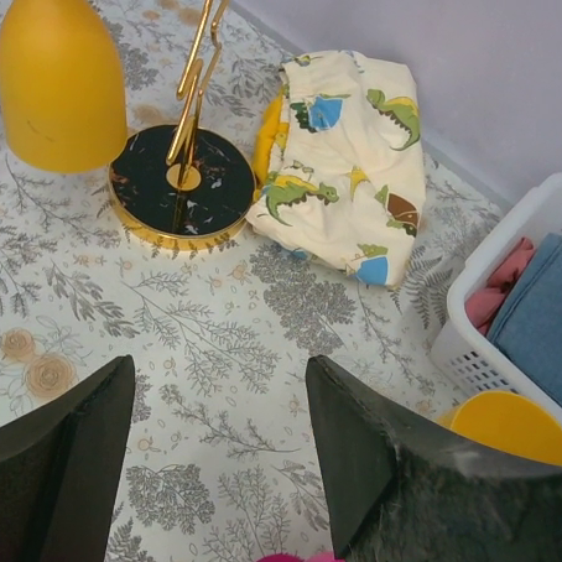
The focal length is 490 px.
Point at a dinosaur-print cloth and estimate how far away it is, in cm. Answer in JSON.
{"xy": [341, 201], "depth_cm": 48.7}
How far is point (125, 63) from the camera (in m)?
0.592
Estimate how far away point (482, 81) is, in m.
0.555
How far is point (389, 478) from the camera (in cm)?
7.7
